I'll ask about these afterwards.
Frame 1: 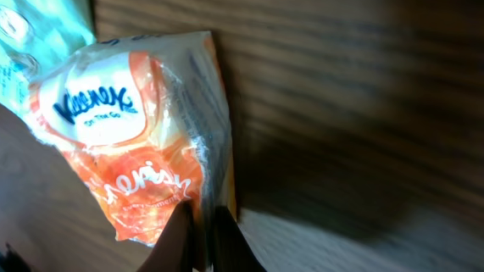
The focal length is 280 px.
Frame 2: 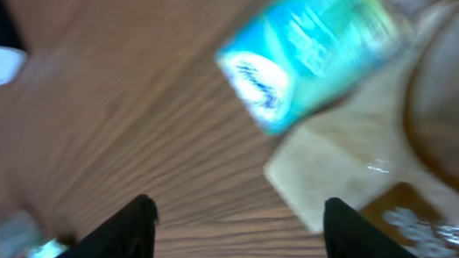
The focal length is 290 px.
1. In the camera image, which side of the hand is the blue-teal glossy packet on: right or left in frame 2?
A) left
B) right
B
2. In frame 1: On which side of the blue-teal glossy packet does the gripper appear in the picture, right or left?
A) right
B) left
A
